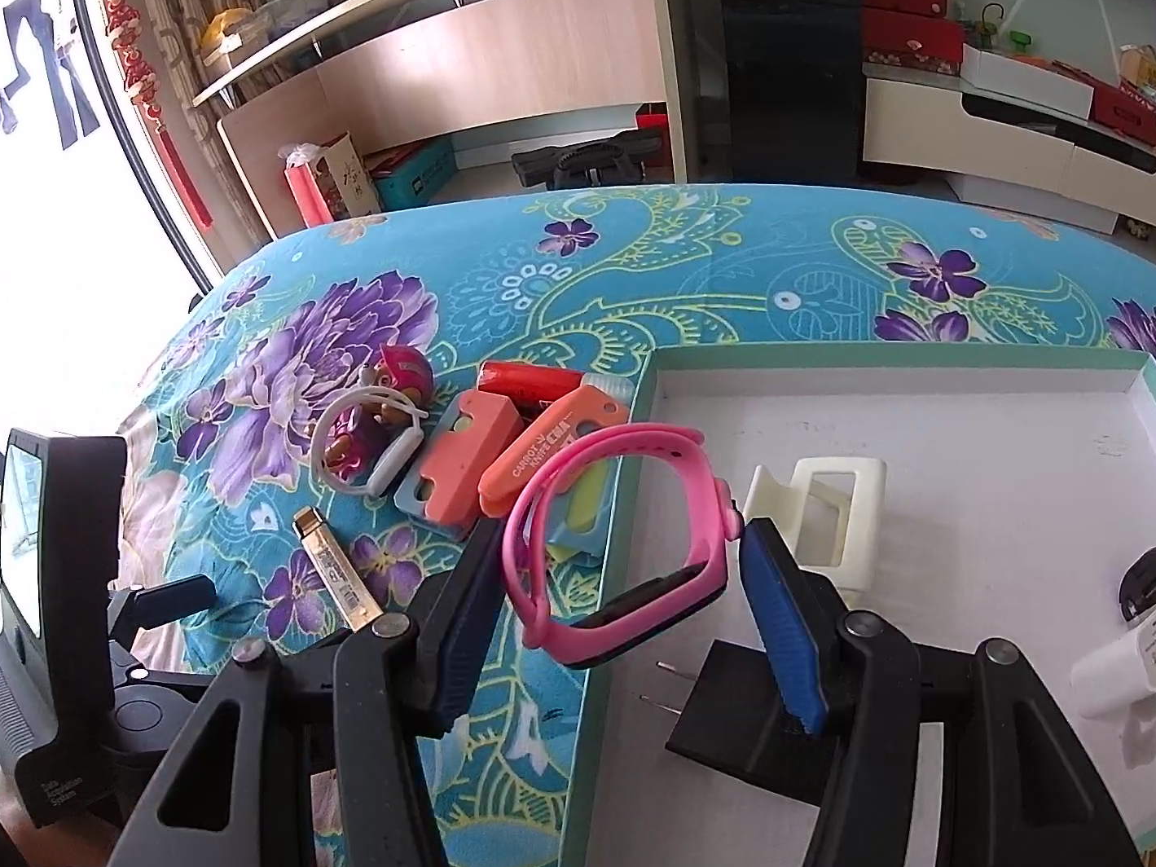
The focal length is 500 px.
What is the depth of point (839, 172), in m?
1.069
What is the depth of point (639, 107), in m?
1.299
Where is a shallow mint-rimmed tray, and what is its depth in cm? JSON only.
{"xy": [1037, 456], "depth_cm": 17.2}
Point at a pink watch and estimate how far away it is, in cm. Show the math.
Position in the image: (657, 603)
Endpoints: (567, 447), (658, 632)
Size in pixels = sqrt((658 - 567)^2 + (632 - 447)^2) = 206 px
True size: about 4.9 cm
Distance = focal length * true size / size in pixels = 500 * 4.9 / 206 = 11.9 cm
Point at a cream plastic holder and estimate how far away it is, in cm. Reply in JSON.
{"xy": [851, 570], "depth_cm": 13.5}
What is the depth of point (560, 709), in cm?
15.0
